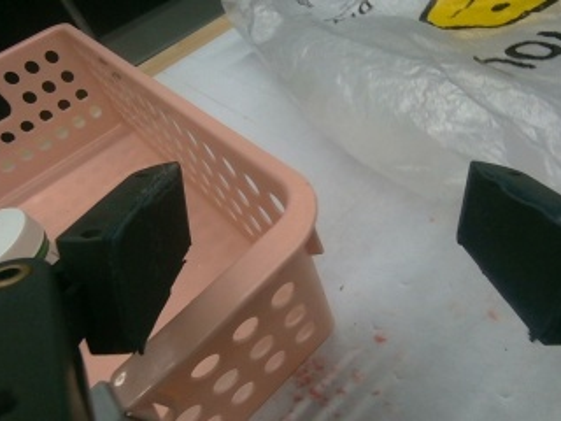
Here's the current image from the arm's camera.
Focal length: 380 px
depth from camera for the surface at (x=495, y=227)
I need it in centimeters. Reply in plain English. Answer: From the viewpoint of this photo, the surface at (x=495, y=227) is 8.8 cm away.
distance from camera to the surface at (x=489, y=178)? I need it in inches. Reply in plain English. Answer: In this image, the depth of the surface at (x=489, y=178) is roughly 3.5 in.
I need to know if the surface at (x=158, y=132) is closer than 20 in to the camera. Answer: yes
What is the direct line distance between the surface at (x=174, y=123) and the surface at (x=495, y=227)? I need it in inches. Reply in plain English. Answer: The distance separating the surface at (x=174, y=123) and the surface at (x=495, y=227) is roughly 5.4 in.
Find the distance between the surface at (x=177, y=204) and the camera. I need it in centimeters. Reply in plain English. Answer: The distance from the camera to the surface at (x=177, y=204) is 10.4 cm.
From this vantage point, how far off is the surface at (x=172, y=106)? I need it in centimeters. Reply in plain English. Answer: The estimated depth of the surface at (x=172, y=106) from the camera is 15.7 cm.
